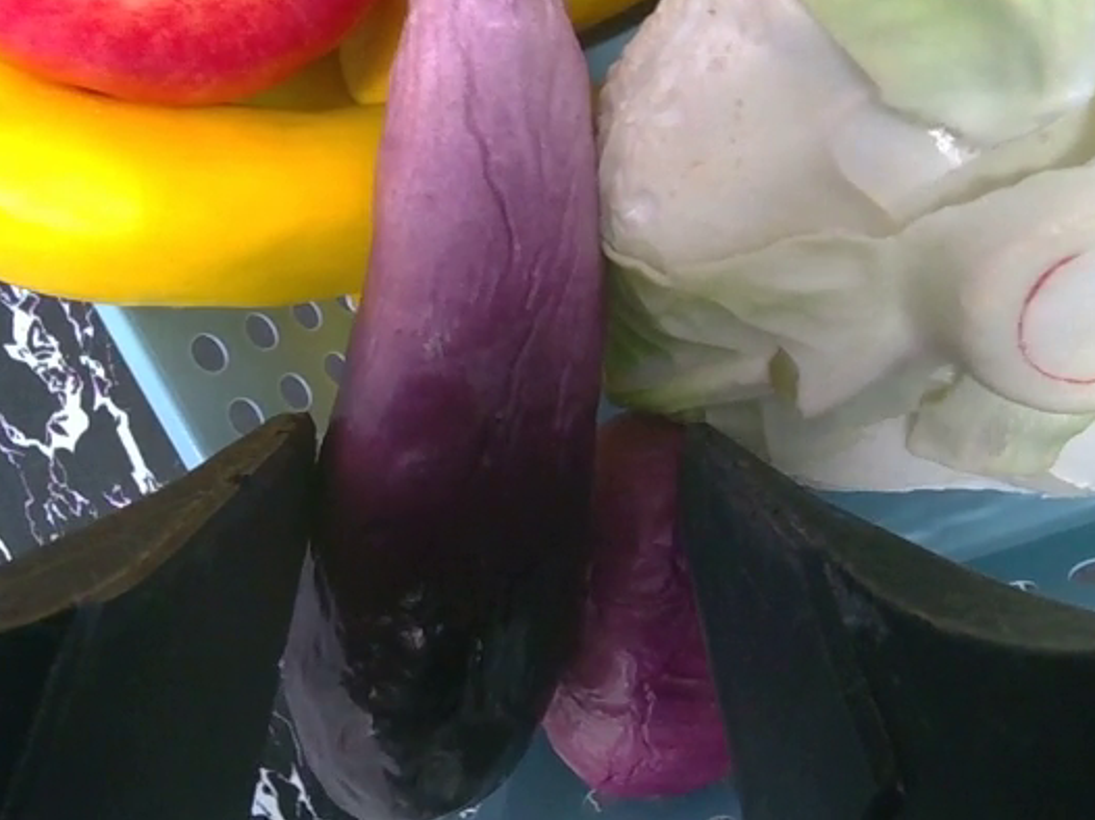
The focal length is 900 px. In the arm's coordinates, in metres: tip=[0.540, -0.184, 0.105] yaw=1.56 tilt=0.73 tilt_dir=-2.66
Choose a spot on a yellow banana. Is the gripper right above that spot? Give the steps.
Yellow banana: pixel (103, 198)
Where the gripper would land: (492, 438)
Offset right in the image ≈ -0.053 m
Offset up in the image ≈ 0.039 m
Image right, in the arm's axes = (cos(yaw), sin(yaw)) = (cos(1.56), sin(1.56)) = (0.011, 1.000)
Image up, in the arm's axes = (-sin(yaw), cos(yaw)) = (-1.000, 0.011)
Move = offset right * image right + offset up * image up = -0.053 * (0.011, 1.000) + 0.039 * (-1.000, 0.011) = (-0.040, -0.053) m
Goal = tip + move = (0.540, -0.184) + (-0.040, -0.053) = (0.500, -0.237) m
Length of the move = sqrt((-0.040)^2 + (-0.053)^2) = 0.066 m
Lined up (within 0.02 m)? 0.066 >= 0.02, so no
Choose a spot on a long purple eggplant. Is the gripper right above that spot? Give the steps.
Long purple eggplant: pixel (434, 633)
Where the gripper would land: (492, 438)
Offset right in the image ≈ 0.004 m
Offset up in the image ≈ -0.019 m
Image right, in the arm's axes = (cos(yaw), sin(yaw)) = (cos(1.56), sin(1.56)) = (0.011, 1.000)
Image up, in the arm's axes = (-sin(yaw), cos(yaw)) = (-1.000, 0.011)
Move = offset right * image right + offset up * image up = 0.004 * (0.011, 1.000) + (-0.019) * (-1.000, 0.011) = (0.019, 0.004) m
Goal = tip + move = (0.540, -0.184) + (0.019, 0.004) = (0.559, -0.180) m
Length of the move = sqrt(0.019^2 + 0.004^2) = 0.019 m
Lined up (within 0.02 m)? 0.019 < 0.02, so yes
